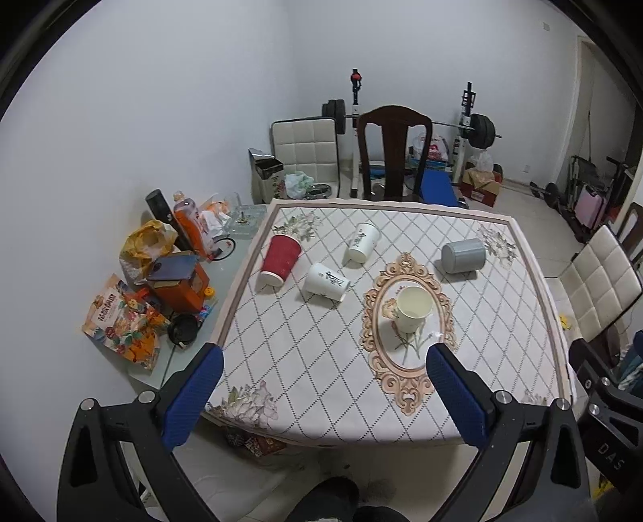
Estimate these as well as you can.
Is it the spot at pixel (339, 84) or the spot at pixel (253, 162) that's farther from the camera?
spot at pixel (339, 84)
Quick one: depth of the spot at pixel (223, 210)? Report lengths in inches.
31.1
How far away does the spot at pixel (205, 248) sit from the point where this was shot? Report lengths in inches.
26.8
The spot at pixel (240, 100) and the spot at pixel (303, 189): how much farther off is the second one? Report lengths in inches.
17.3
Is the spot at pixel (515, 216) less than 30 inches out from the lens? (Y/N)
N
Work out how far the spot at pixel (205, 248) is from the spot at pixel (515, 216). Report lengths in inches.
98.9
